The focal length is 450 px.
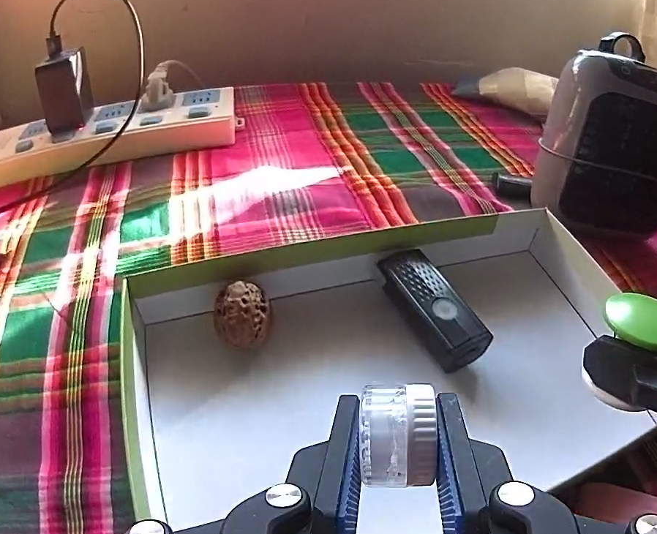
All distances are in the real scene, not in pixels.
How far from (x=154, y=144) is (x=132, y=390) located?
237mm

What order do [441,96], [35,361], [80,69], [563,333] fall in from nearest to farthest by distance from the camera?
[35,361], [563,333], [80,69], [441,96]

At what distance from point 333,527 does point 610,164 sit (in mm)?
275

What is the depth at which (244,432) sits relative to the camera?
179 mm

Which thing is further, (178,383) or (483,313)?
(483,313)

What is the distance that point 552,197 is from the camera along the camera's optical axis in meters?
0.272

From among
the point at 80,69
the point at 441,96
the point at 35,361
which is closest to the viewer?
the point at 35,361

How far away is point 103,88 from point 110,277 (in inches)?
13.84

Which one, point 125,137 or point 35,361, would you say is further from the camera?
point 125,137

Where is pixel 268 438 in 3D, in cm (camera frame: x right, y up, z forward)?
(-2.7, -7.1, 17.8)

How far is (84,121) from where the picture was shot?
335 millimetres

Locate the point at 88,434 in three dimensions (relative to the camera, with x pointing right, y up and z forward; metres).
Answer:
(-0.112, -0.073, 0.175)

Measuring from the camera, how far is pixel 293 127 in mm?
388

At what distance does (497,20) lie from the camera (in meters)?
0.501

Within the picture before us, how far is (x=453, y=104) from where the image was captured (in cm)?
45.5

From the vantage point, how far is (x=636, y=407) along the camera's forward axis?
0.389 feet

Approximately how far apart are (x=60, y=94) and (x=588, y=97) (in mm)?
391

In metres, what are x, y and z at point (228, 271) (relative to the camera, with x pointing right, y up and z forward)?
(-0.048, -0.002, 0.211)

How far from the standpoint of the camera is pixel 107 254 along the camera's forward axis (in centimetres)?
25.8

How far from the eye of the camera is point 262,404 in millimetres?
189

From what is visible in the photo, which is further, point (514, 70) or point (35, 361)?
point (514, 70)

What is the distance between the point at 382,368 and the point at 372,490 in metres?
0.060
